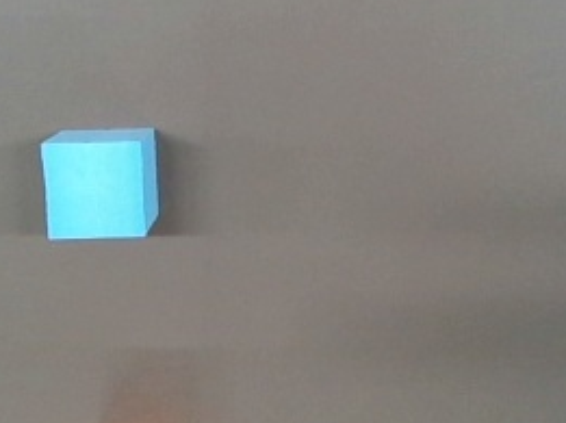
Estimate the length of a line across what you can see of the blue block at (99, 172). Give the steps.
Real span ≈ 6.4 cm
Edge pixels: (98, 132), (101, 238)
Apparent span = sqrt((101 - 98)^2 + (238 - 132)^2) = 106 px
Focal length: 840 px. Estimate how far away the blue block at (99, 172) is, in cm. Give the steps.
Depth = focal length * real span / apparent span = 840 * 6.4 / 106 = 50.7 cm
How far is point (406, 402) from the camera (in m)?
0.603
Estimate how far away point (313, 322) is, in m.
0.590
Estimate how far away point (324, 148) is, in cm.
56.5
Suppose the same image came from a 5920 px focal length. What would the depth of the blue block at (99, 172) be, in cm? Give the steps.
Depth = focal length * real span / apparent span = 5920 * 6.4 / 106 = 357.4 cm
